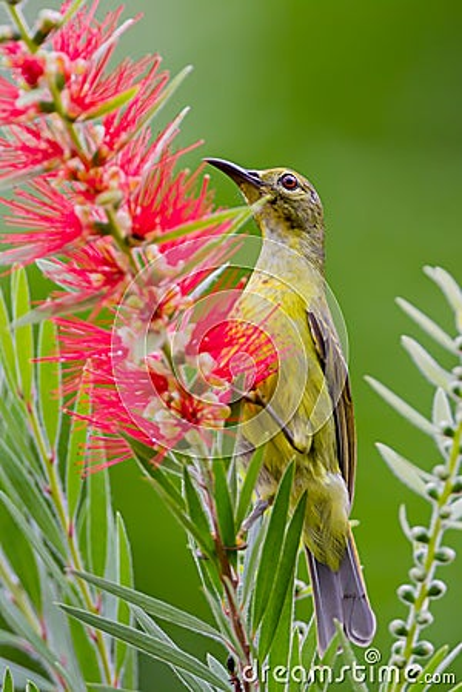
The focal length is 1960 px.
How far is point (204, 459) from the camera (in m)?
0.373
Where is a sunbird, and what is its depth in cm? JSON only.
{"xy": [304, 394], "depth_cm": 56.6}
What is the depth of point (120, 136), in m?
0.369
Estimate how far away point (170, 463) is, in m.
0.382
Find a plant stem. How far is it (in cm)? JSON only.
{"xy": [68, 532], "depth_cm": 41.3}
